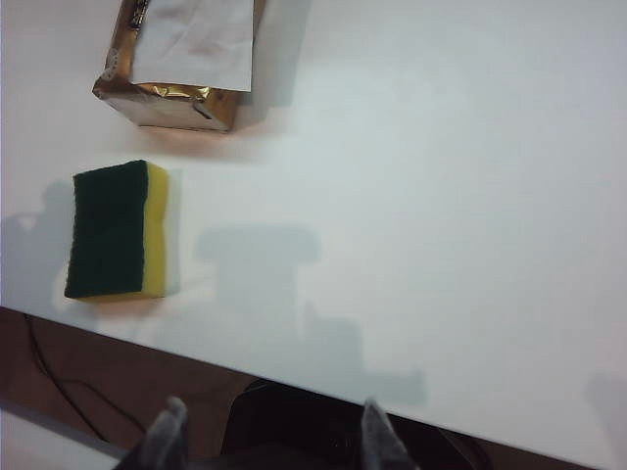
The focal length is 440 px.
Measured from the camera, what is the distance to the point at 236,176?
13.64 inches

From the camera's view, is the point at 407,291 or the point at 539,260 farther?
the point at 407,291

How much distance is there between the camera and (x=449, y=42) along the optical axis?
0.31 meters

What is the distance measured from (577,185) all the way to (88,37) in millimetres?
450

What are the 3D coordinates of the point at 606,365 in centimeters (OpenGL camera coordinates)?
(15.4, -7.1, -23.9)

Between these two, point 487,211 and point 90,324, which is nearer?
point 487,211

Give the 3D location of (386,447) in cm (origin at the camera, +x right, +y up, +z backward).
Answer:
(1.2, -3.9, -8.1)

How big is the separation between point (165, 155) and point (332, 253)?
175 mm

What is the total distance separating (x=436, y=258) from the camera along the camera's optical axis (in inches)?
11.06

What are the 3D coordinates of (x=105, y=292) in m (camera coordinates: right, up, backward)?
(-0.157, -0.043, -0.329)

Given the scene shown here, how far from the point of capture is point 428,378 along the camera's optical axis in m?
0.27

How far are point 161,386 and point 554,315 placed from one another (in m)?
1.18

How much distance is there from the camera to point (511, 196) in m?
0.27

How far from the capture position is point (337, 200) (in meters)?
0.31

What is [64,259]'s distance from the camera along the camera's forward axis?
390mm

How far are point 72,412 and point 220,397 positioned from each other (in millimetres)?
498

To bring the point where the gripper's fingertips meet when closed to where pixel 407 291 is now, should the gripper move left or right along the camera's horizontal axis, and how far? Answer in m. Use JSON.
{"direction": "right", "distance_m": 0.065}

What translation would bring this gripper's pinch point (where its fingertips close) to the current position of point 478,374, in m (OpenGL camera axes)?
(0.101, -0.045, -0.164)

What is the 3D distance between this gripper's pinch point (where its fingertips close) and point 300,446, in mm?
932

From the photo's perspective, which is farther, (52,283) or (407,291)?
(52,283)

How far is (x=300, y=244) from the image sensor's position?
1.036 ft

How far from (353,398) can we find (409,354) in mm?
45

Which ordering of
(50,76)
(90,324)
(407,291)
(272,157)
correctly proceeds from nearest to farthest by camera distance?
(407,291) → (272,157) → (90,324) → (50,76)

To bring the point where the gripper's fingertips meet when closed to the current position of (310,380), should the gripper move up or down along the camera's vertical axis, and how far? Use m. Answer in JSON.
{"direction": "down", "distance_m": 0.059}

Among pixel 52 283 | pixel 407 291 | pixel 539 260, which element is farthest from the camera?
pixel 52 283

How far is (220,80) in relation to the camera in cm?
31.5

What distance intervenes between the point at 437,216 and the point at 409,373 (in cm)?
9.9
